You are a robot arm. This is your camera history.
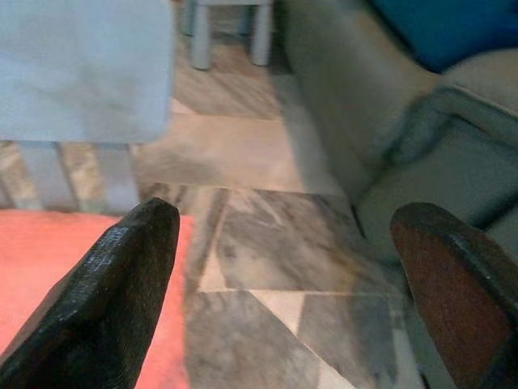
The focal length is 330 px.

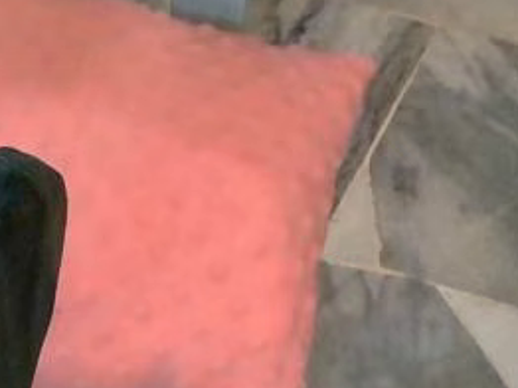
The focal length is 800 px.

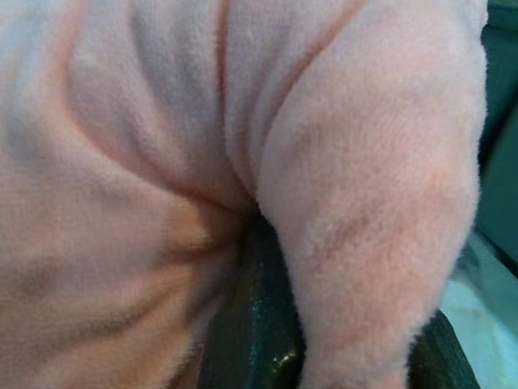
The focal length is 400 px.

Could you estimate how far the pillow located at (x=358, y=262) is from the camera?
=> about 0.054 m
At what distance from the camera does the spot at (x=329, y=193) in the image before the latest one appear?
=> about 0.415 m
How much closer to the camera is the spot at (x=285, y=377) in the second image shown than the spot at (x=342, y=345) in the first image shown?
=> 0.367 m
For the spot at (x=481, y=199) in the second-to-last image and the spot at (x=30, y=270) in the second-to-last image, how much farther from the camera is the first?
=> about 0.721 m
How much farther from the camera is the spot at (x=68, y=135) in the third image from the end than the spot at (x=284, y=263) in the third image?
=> 0.326 m
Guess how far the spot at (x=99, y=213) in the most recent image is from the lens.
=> about 0.078 m
